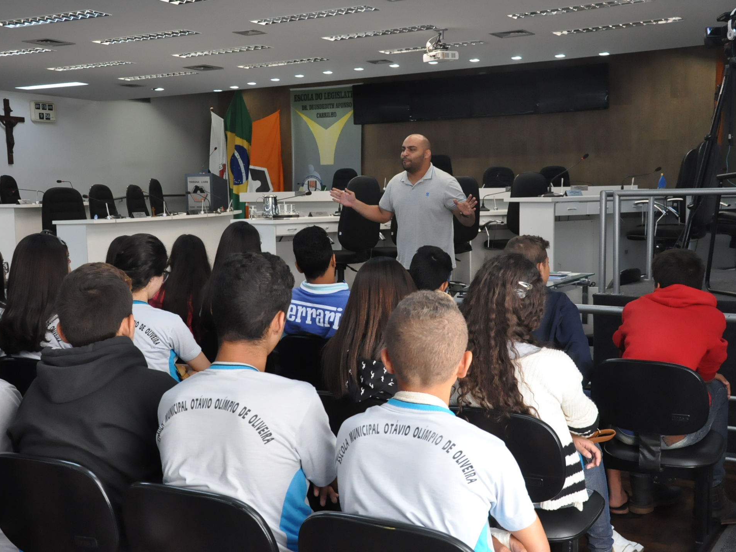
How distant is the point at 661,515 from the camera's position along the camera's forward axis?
2.57 metres

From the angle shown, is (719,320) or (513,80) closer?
(719,320)

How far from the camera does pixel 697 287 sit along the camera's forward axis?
2582mm

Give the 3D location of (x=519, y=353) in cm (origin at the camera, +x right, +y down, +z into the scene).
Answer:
(39, 20, 170)

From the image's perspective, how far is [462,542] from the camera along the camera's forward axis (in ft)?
3.31

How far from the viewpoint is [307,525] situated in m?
1.13

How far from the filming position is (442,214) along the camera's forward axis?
4304 millimetres

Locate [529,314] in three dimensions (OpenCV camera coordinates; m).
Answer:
(0.43, 0.10, 1.79)

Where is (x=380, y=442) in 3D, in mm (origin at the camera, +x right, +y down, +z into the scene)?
(21, 292, 1178)

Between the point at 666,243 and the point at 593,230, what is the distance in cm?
93

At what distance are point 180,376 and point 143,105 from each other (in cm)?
1199

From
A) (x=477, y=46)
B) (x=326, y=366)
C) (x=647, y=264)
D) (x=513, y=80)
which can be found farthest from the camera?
(x=513, y=80)

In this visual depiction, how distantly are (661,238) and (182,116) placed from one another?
1105 centimetres

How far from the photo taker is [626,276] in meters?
3.98

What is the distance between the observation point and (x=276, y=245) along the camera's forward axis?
6201 millimetres

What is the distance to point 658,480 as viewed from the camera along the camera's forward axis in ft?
7.25

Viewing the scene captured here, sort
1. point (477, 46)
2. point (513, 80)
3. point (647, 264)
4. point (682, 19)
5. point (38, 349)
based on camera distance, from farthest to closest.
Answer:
point (513, 80)
point (477, 46)
point (682, 19)
point (647, 264)
point (38, 349)

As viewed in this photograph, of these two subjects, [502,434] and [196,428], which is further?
[502,434]

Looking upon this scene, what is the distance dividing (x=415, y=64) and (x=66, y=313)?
891 centimetres

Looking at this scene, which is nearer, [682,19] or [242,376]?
[242,376]

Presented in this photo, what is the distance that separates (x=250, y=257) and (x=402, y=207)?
2929 millimetres

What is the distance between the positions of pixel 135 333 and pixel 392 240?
12.2 ft

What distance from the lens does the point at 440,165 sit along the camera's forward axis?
8999 mm
